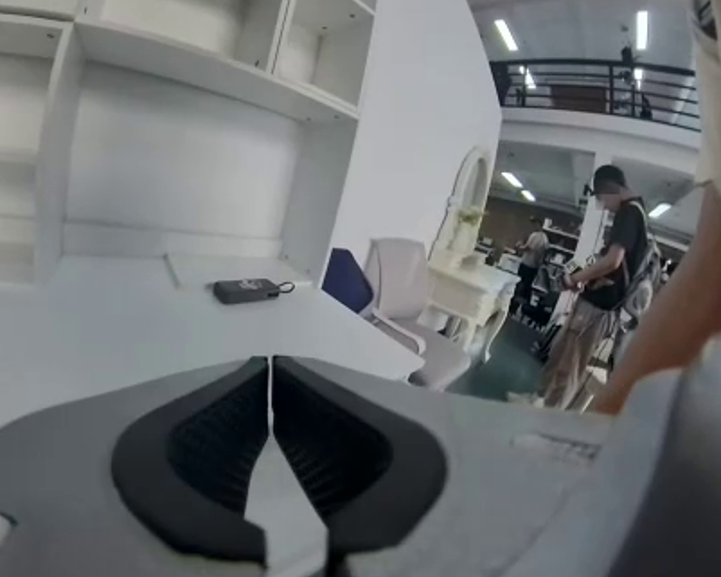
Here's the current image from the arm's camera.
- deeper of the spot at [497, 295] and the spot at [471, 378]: the spot at [471, 378]
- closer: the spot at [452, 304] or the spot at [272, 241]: the spot at [272, 241]
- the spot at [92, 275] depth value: 41 centimeters
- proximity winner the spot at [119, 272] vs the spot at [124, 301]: the spot at [124, 301]
